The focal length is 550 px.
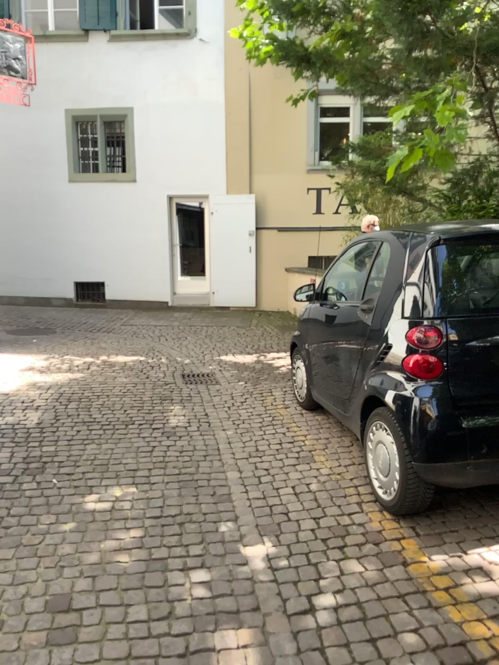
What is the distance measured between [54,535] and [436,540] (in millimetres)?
1861

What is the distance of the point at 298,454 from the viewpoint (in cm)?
378

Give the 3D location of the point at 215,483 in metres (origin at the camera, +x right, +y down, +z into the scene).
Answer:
(-0.21, 0.94, 3.34)

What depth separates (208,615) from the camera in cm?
215

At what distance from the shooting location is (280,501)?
3104 millimetres

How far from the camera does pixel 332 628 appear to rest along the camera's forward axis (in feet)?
6.80

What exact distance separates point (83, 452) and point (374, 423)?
1980mm

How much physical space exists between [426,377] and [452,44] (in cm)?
288

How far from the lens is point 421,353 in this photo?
2.71m

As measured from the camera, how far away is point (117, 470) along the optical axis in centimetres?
347

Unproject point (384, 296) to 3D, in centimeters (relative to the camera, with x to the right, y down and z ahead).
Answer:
(77, -20, 313)

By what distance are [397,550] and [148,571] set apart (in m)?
1.15

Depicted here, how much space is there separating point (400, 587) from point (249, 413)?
2452 mm

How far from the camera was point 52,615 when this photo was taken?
2.11 meters

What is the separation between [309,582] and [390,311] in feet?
4.90

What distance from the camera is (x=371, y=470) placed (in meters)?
3.08

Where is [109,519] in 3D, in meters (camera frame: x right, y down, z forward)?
(-0.74, 0.99, 2.85)

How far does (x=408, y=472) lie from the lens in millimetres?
2727
